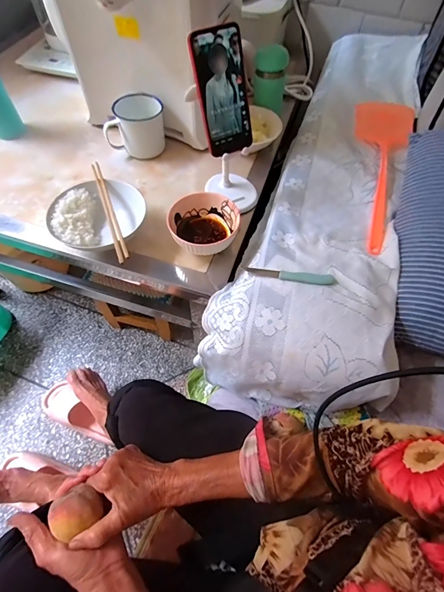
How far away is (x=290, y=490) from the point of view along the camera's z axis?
356mm

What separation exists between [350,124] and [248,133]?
1.131ft

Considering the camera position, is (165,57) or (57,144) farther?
(57,144)

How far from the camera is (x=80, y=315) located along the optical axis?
1.072 metres

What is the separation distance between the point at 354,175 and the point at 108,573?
738 millimetres

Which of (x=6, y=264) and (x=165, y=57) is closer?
(x=165, y=57)

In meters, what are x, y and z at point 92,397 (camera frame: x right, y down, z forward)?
(-0.333, 0.260, 0.819)

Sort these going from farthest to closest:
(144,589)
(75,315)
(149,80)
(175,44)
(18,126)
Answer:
(75,315) → (18,126) → (149,80) → (175,44) → (144,589)

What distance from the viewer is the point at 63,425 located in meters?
0.887

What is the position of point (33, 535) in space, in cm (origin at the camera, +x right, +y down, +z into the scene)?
(-20.6, 26.1, 34.8)

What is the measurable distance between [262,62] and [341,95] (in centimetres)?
24.8

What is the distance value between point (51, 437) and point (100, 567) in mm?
644

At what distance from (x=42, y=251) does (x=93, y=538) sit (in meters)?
0.444

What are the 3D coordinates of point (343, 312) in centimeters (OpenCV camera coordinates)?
(17.4, 2.4, 45.9)

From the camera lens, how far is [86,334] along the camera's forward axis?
1.039 metres

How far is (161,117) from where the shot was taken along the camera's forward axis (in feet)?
2.148

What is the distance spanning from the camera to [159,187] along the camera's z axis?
0.626 metres

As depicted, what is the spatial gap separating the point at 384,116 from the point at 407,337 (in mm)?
550

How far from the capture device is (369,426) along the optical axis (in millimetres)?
341

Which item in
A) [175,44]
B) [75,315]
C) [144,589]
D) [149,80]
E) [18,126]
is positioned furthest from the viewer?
[75,315]

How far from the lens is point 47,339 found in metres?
1.026

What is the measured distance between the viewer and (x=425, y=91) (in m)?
0.729
